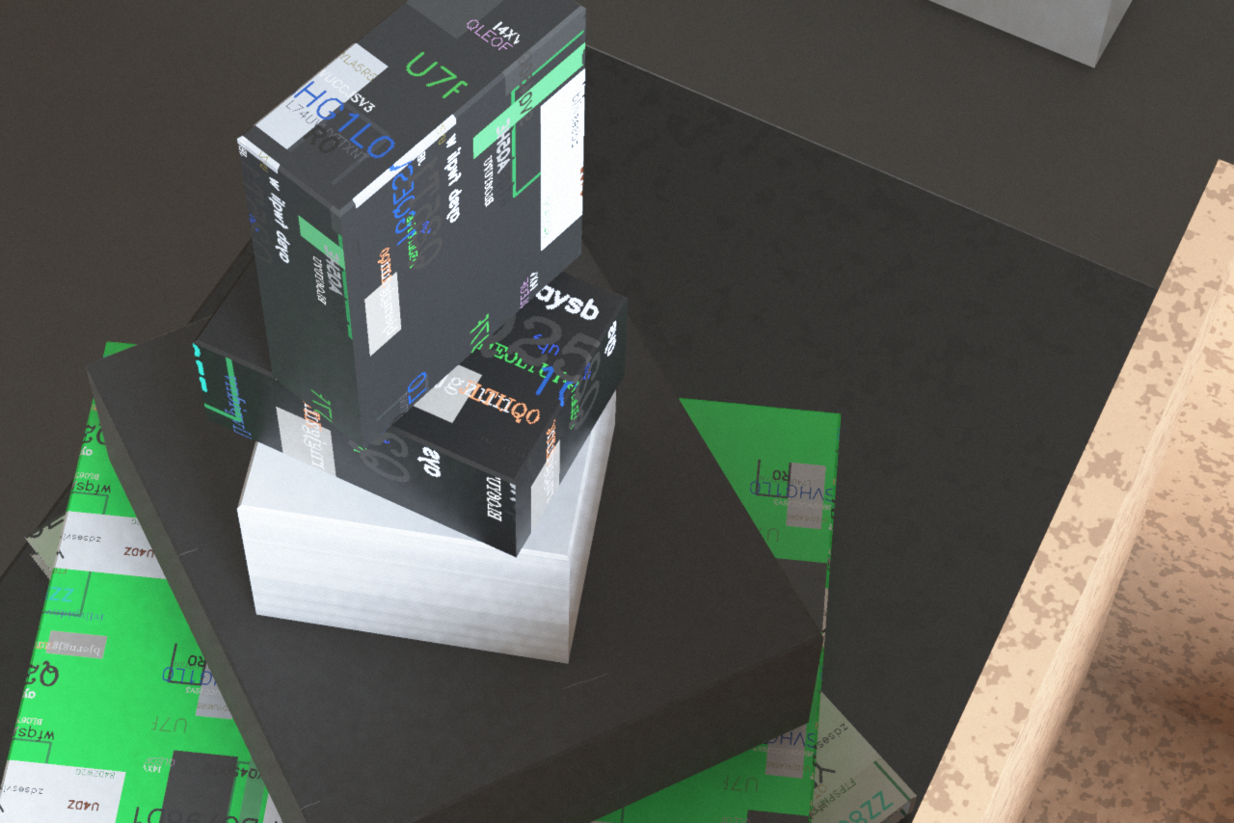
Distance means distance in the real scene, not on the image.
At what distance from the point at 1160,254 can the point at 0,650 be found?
4.371 feet

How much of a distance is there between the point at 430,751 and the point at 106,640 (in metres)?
0.115

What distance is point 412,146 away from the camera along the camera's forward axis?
21.86 inches

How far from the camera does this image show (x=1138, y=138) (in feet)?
6.710

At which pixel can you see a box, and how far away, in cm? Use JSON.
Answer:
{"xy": [415, 199], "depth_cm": 56.8}

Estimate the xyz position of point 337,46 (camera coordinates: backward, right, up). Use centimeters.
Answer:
(-207.4, -20.3, 26.6)

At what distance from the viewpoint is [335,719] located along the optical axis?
683mm

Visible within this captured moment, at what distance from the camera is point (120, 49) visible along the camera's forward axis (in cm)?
206.8

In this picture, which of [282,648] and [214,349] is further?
[282,648]

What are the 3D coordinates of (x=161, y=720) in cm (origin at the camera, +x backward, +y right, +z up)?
(-73.6, -11.8, -8.0)

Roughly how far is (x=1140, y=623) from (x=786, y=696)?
10.6cm

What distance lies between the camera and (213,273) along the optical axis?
196.6 centimetres

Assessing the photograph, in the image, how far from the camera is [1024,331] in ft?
2.805

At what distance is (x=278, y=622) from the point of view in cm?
69.6

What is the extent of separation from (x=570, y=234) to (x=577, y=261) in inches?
4.63

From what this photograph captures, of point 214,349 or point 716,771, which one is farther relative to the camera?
point 716,771

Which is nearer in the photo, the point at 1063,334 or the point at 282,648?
the point at 282,648

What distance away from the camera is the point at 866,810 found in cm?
75.9
